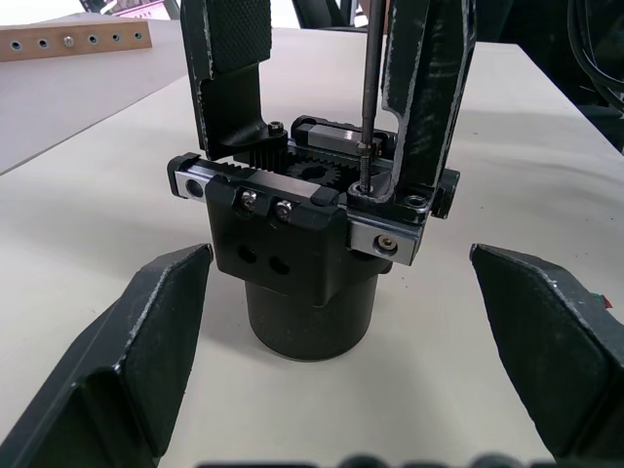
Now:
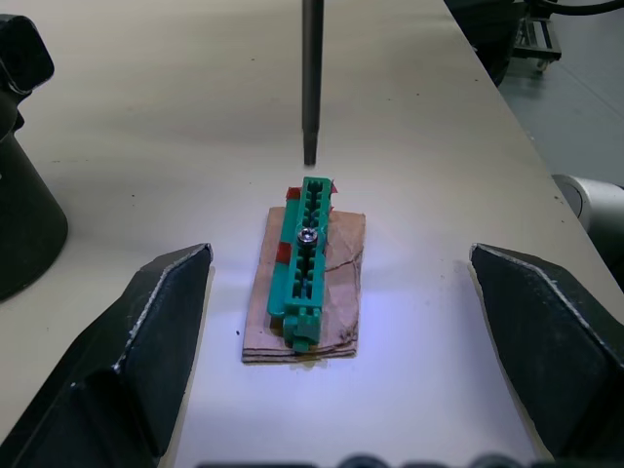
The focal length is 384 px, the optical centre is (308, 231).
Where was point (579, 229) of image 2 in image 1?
out of view
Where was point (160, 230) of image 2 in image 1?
[453, 316]
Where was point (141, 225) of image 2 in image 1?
[437, 310]
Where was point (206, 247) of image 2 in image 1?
on the gripper
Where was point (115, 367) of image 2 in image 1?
on the gripper
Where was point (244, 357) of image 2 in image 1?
moved
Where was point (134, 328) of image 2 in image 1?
on the gripper
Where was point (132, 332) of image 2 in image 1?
on the gripper
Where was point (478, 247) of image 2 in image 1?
on the gripper
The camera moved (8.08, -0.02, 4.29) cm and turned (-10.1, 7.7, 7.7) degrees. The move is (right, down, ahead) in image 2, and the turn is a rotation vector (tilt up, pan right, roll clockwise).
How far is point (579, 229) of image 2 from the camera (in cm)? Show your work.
In image 1: out of view, so can't triangulate
Estimated depth ≈ 11.0 cm
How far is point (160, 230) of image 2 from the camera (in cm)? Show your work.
In image 1: (453, 316)
Lens distortion: small
With the camera's turn undone = (453, 316) rotated by (10.1, -7.7, -7.7) degrees = (399, 230)
Shift in x = 399 - 160 = 239 px
Pixels from centre = 399 - 308 = 91 px
Depth = (focal length · move right - pixels from centre · move ahead) / shift = (384 · 8.08 - 91 · 4.29) / 239 = (3102.72 - 390.39) / 239 = 2712.33 / 239 = 11.3 cm
